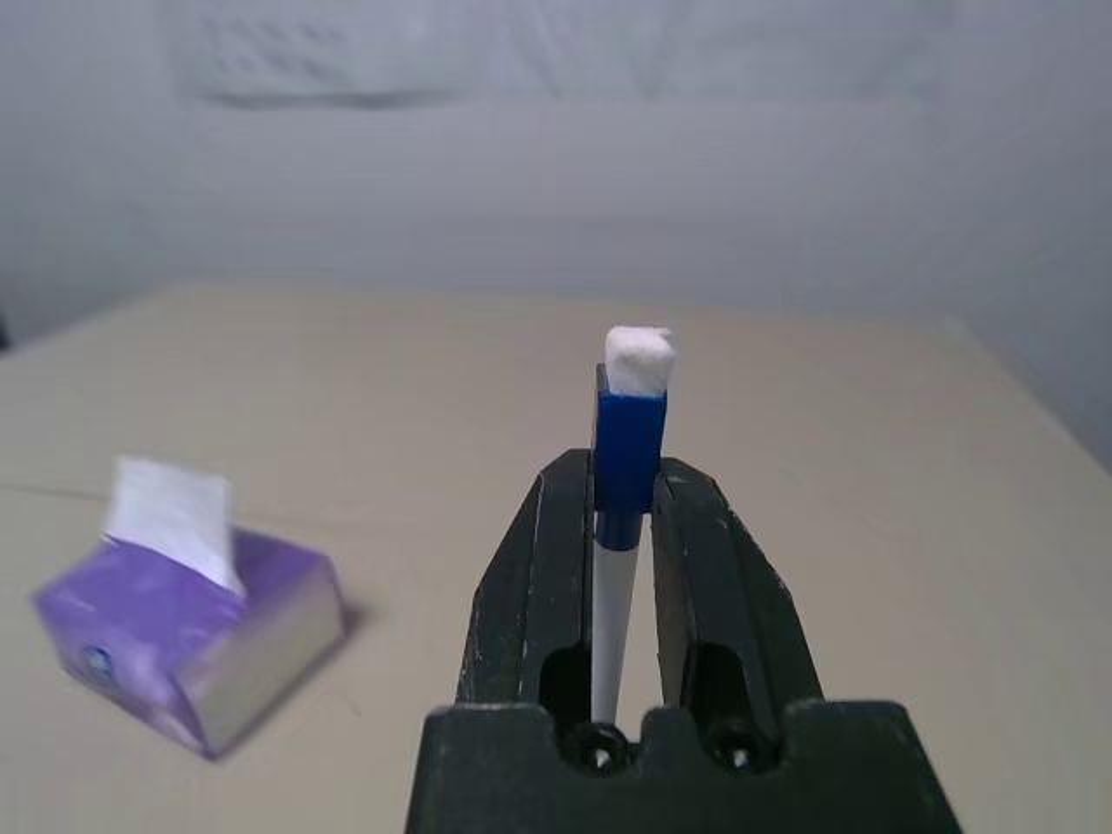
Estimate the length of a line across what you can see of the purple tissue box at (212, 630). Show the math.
Physical size ≈ 11.4 cm
Opposite edges: (130, 544), (277, 697)
Size in pixels = √((277 - 130)² + (697 - 544)²) = 212 px
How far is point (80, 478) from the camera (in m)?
0.559
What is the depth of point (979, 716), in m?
0.357
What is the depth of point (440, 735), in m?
0.062
